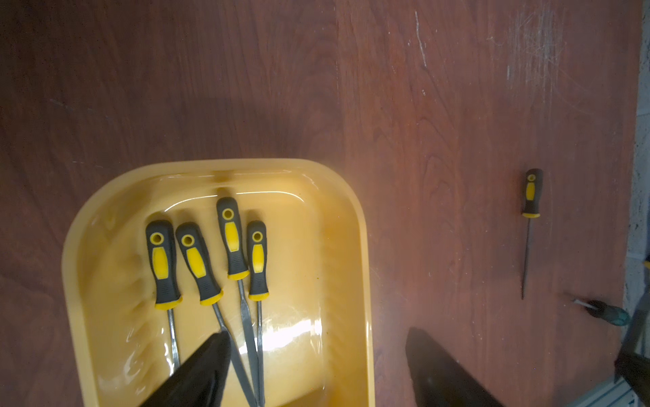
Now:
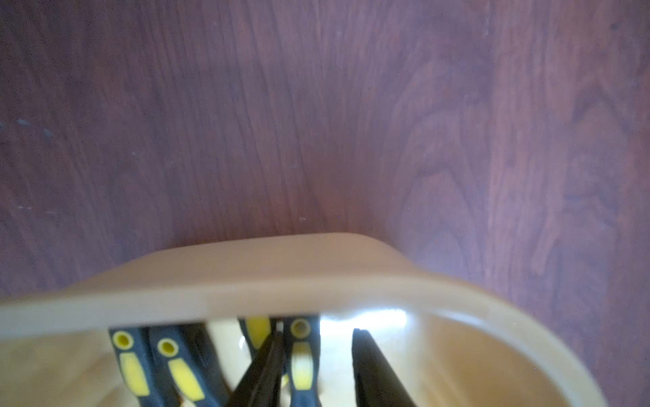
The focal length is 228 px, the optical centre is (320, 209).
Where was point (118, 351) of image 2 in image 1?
[152, 247]
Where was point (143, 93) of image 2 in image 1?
[176, 105]
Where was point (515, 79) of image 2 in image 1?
[350, 122]
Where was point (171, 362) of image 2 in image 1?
[188, 250]
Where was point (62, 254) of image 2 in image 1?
hidden
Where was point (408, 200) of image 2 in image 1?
hidden
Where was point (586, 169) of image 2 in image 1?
[379, 160]
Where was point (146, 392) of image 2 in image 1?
[166, 275]
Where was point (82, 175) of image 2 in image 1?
[127, 145]
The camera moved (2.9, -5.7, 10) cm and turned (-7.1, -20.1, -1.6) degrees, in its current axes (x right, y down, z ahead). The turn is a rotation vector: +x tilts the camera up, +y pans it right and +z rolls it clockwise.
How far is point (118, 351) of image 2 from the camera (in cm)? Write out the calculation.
Same point in image 1: (152, 247)
Lens distortion: small, but non-square pixels can throw off triangulation
Estimated depth ~ 9.7 cm
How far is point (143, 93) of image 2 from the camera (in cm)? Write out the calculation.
Same point in image 1: (176, 105)
Lens distortion: small, but non-square pixels can throw off triangulation
Estimated depth ~ 9.3 cm
